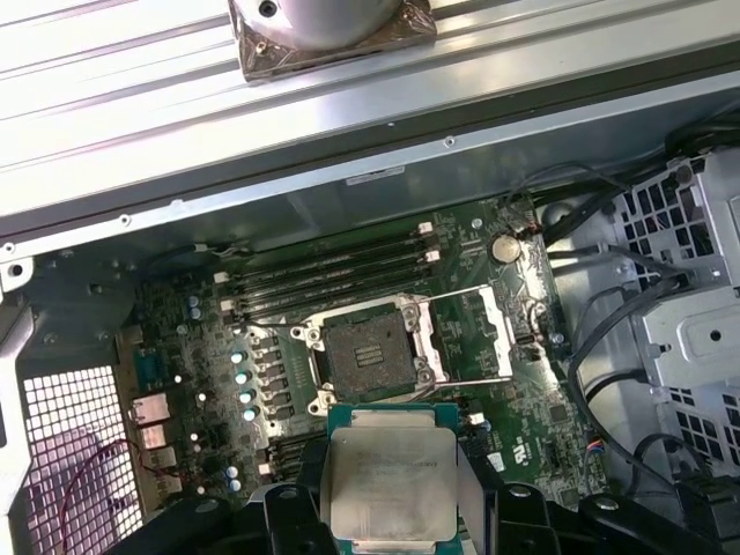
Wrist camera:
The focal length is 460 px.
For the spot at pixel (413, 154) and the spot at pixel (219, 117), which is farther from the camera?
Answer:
the spot at pixel (219, 117)
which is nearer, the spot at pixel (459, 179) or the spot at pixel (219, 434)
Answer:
the spot at pixel (459, 179)
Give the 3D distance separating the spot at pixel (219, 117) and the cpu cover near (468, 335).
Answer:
25.8 cm
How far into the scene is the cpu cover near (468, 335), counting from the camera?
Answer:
32.9 cm
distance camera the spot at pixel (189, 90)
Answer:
36.6 cm
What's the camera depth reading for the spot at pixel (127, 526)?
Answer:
27.1 cm
